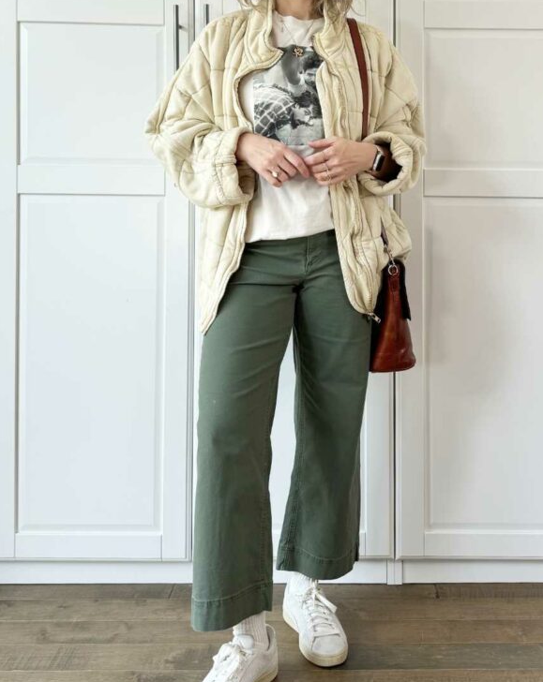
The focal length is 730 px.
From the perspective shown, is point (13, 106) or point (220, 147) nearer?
point (220, 147)

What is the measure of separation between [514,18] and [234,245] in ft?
3.34

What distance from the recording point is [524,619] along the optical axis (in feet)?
5.69

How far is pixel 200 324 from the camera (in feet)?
4.94

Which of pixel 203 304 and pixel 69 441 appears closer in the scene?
pixel 203 304

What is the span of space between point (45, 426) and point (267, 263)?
0.84 meters

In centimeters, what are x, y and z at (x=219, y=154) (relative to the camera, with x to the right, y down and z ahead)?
(-10, -36, 140)

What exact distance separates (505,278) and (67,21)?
1.30 meters

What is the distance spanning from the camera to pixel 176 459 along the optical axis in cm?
193

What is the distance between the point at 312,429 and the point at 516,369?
643 mm

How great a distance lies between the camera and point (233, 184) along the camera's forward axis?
4.58ft

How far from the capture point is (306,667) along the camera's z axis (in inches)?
60.7

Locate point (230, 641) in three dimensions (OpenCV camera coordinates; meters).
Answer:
(-0.09, 0.63, 1.59)

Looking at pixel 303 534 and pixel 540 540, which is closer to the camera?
pixel 303 534

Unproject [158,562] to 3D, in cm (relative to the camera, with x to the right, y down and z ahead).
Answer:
(-29, 58, 197)

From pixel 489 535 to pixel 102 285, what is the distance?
120 cm

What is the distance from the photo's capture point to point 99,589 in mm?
1946

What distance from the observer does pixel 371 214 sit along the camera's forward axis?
1.53 metres

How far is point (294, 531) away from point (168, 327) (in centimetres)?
61

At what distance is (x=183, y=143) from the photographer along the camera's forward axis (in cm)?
148

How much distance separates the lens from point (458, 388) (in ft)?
6.23
